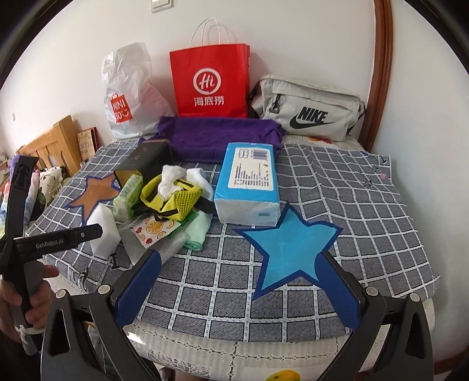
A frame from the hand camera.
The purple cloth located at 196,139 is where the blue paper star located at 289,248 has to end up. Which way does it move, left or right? left
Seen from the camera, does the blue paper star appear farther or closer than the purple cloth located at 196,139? closer
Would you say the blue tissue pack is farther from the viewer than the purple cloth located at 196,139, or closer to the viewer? closer
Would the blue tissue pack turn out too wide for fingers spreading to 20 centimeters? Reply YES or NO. NO.
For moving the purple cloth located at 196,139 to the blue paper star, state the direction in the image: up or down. down
